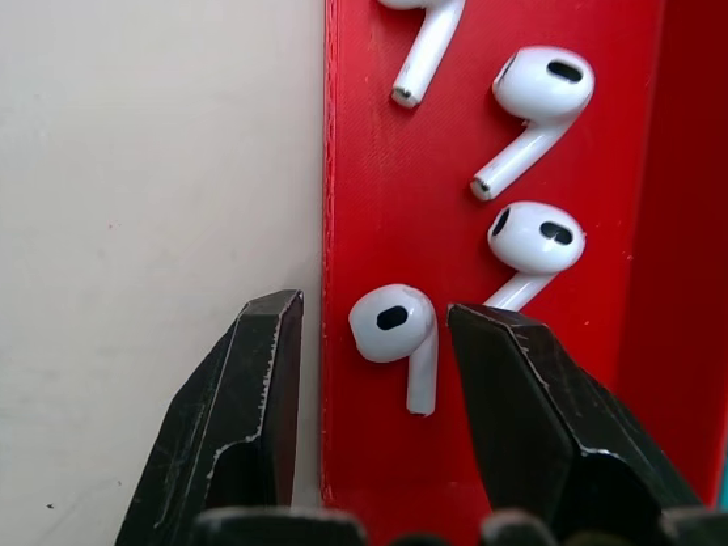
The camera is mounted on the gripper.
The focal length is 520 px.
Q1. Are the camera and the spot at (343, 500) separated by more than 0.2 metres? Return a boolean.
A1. False

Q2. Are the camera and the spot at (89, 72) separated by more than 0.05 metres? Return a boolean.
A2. True

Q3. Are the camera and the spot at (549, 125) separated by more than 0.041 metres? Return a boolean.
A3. True

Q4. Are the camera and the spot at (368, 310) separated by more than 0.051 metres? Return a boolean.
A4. True

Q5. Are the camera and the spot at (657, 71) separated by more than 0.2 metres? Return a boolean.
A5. False

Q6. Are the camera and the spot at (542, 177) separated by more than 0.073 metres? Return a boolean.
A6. True

